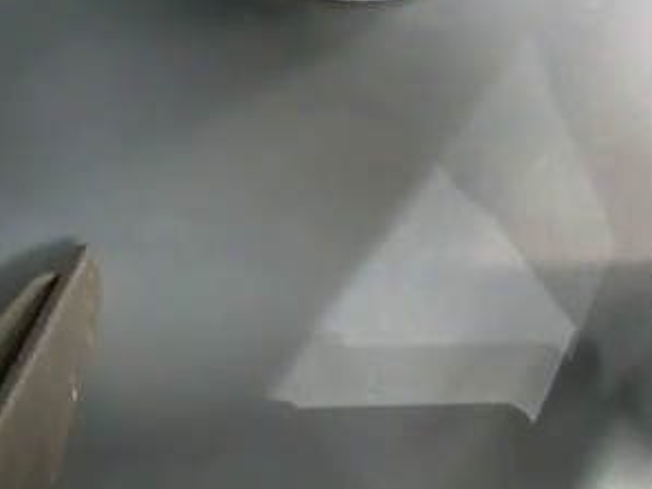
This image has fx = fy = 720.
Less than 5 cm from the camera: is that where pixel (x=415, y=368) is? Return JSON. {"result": false}
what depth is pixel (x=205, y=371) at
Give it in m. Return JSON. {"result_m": 0.129}
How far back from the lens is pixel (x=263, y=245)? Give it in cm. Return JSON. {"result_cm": 13.7}
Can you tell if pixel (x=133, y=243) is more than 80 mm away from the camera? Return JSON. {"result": true}
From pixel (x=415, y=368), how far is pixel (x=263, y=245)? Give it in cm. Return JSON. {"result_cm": 3.7}
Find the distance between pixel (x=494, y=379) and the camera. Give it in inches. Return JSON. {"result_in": 5.1}
